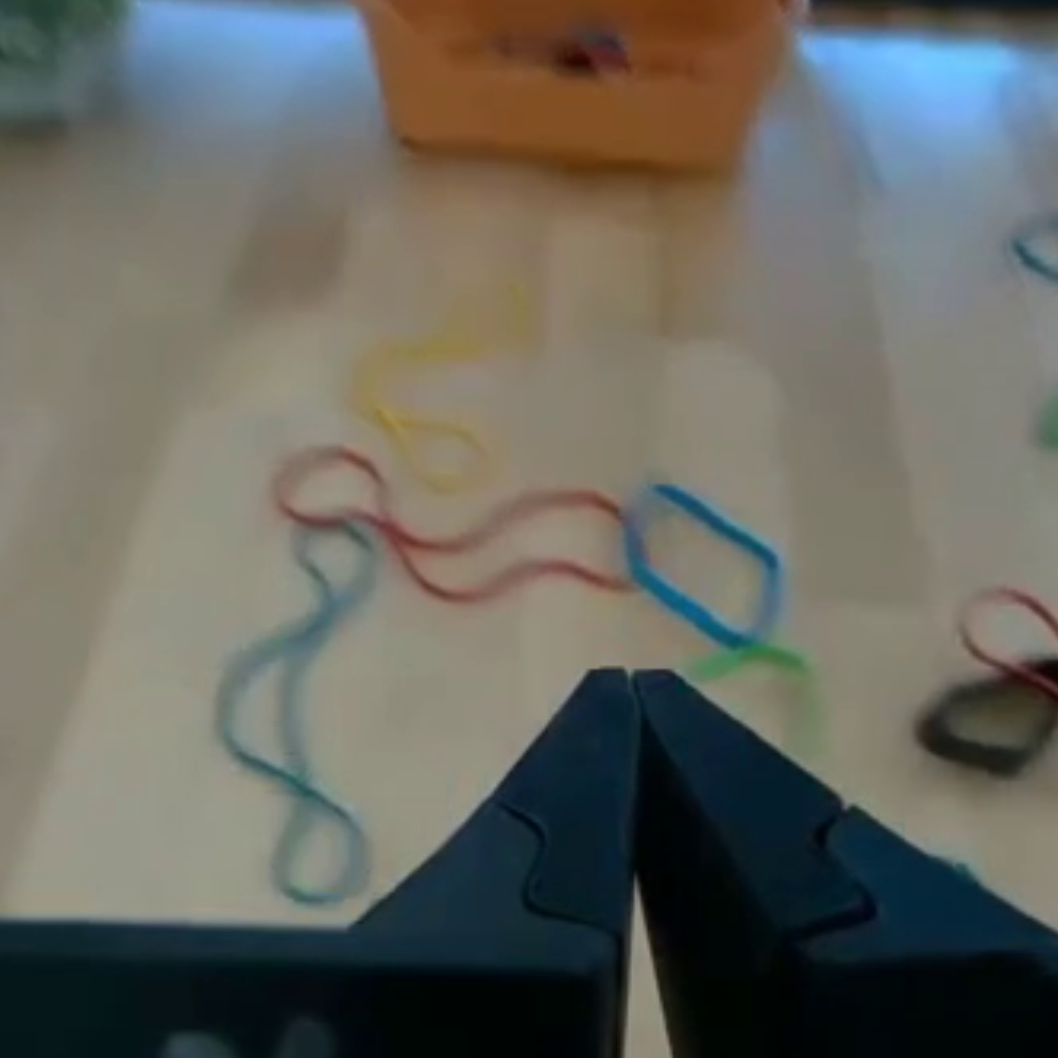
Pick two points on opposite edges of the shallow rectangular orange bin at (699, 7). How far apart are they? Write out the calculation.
True span ~ 18.0 cm
Opposite edges: (374, 62), (775, 62)
Span in pixels = 775 - 374 = 401 px
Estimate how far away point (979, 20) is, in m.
0.603
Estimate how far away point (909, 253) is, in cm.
47.2
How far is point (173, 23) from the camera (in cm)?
57.9
